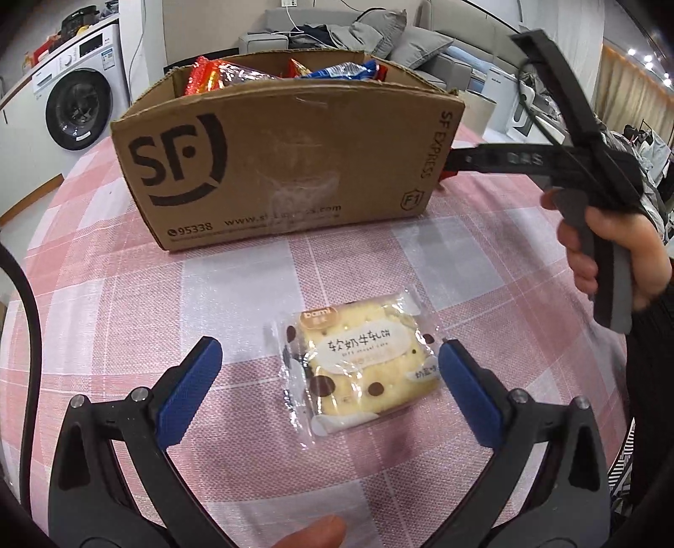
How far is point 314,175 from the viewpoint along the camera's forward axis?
168 millimetres

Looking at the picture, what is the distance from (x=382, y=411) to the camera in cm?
11.9

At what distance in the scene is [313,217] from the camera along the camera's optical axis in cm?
19.9

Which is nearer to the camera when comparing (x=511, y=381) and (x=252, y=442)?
(x=252, y=442)

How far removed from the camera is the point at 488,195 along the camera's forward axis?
27.8cm

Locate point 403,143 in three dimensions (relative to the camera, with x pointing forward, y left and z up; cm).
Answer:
(16.2, -5.1, 8.3)

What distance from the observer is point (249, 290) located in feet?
0.58

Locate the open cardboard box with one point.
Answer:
(287,148)

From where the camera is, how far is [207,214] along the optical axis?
17.3 cm

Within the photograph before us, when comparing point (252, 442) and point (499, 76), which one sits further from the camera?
point (499, 76)

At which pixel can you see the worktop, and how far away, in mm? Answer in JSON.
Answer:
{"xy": [127, 304], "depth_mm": 157}

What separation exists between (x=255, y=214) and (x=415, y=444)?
0.19m

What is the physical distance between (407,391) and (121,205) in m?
0.34

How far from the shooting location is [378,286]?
0.19 meters

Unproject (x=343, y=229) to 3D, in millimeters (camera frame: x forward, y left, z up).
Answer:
(217, -11, 29)

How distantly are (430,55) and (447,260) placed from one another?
2.10m

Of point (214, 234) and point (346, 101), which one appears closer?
point (346, 101)

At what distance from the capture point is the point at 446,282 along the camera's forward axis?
0.19 metres

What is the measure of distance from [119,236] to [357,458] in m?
0.28
